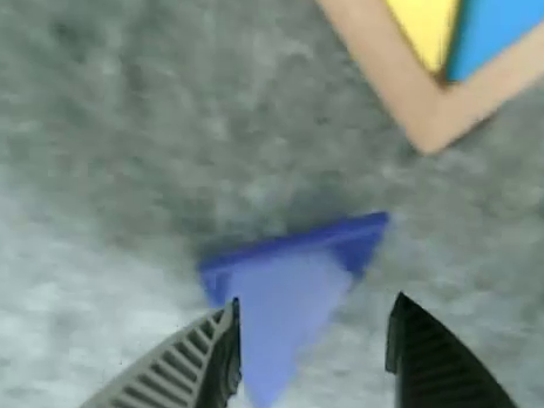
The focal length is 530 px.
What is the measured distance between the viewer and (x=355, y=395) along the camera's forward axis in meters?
0.159

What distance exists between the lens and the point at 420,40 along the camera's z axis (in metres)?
0.113

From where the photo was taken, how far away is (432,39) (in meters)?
0.113

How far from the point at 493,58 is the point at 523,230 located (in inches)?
1.94

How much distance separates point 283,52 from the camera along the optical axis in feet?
0.378

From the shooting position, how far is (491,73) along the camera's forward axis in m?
0.116

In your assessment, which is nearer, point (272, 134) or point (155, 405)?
point (155, 405)

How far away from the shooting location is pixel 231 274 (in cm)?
13.4

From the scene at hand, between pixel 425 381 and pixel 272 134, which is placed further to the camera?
pixel 272 134

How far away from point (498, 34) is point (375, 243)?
5.6cm

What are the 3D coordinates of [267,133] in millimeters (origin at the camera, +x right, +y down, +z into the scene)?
(-1, -16, 123)

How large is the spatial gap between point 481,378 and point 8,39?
112 millimetres

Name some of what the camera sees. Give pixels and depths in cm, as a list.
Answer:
- loose blue triangle (290, 291): 13.9 cm

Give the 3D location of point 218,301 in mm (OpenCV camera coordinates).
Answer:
(-14, 26, 138)

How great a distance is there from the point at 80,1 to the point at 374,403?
0.440ft

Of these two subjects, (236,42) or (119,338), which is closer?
(236,42)

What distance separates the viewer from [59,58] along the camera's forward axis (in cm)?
11.3

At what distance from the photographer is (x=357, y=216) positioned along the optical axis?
0.134 metres
